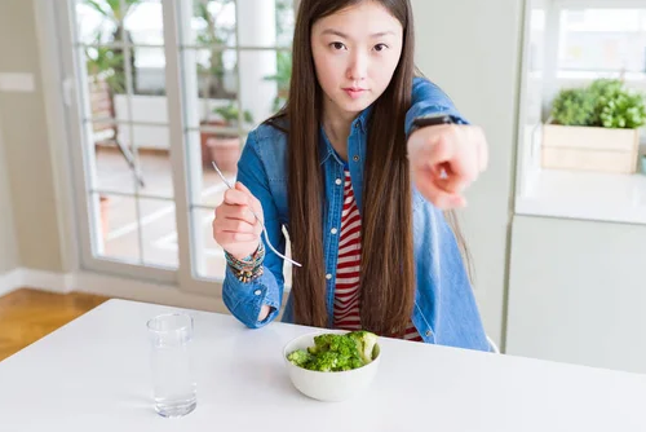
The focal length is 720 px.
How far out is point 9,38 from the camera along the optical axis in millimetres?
3456

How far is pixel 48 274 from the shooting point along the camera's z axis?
3.74 meters

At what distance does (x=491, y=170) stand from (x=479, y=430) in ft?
4.77

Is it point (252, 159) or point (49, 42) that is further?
point (49, 42)

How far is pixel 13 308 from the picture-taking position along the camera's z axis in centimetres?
355

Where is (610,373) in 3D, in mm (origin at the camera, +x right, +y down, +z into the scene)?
(464, 253, 1148)

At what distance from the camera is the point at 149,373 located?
1.18m

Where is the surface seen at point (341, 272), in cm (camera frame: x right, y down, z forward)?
(4, 11, 144)

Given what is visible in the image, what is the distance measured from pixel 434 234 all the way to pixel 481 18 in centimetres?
109

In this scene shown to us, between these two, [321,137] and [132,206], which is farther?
[132,206]

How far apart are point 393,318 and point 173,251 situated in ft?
10.1

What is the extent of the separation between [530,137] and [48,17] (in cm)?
230

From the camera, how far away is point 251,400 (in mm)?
1082

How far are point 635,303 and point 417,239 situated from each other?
44.2 inches

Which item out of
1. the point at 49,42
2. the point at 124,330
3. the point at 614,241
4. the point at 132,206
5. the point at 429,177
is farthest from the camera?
the point at 132,206

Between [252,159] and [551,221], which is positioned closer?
[252,159]

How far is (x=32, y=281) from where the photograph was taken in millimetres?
3795

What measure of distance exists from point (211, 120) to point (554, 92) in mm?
4670

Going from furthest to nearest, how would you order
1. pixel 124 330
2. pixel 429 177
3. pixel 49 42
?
pixel 49 42 > pixel 124 330 > pixel 429 177

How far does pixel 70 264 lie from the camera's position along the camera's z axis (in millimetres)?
3713

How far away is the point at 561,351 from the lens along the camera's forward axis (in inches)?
92.3

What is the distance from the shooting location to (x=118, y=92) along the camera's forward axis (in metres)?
6.19

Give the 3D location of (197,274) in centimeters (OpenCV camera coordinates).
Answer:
(-60, 28, 343)
